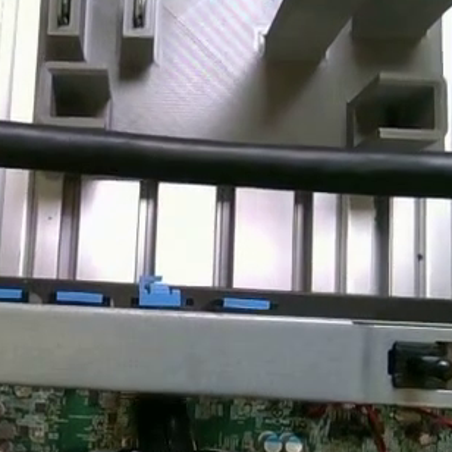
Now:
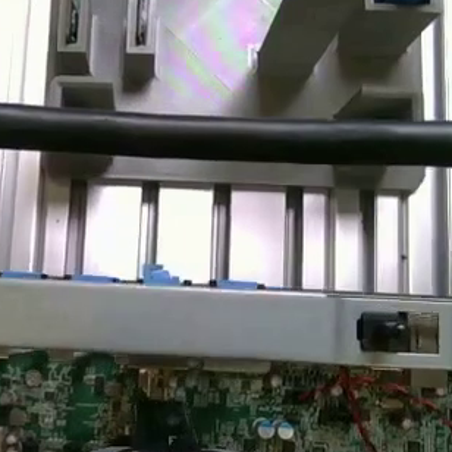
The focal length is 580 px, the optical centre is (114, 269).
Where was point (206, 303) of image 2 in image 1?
[215, 331]
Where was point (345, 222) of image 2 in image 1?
[358, 219]
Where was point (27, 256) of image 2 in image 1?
[16, 254]
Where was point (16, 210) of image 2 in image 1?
[6, 205]
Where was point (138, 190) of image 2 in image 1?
[136, 184]
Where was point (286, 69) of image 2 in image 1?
[296, 54]
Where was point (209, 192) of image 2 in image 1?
[212, 188]
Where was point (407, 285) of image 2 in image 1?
[423, 286]
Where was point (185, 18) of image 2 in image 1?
out of view
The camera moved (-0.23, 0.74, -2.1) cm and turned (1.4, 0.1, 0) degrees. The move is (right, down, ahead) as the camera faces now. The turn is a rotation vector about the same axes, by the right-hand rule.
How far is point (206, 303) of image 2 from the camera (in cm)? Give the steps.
Same point in image 1: (215, 331)
Lens distortion: small
Corrected for the turn = (215, 331) rotated by (-1.4, -0.1, 0) degrees = (214, 345)
Disparity in y = 345 - 303 = 42 px
Pixels from centre = 345 - 269 = 76 px
Depth = (focal length * move down - pixels from centre * move ahead) / disparity = (580 * 0.74 - 76 * (-2.1)) / 42 = (429.2 - (-159.6)) / 42 = 588.8 / 42 = 14.0 cm
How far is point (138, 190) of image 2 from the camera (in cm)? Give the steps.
Same point in image 1: (136, 184)
Lens distortion: small
Corrected for the turn = (136, 184) rotated by (-1.4, -0.1, 0) degrees = (135, 198)
Disparity in y = 198 - 190 = 8 px, too small to triangulate
Depth ≈ 31.9 cm
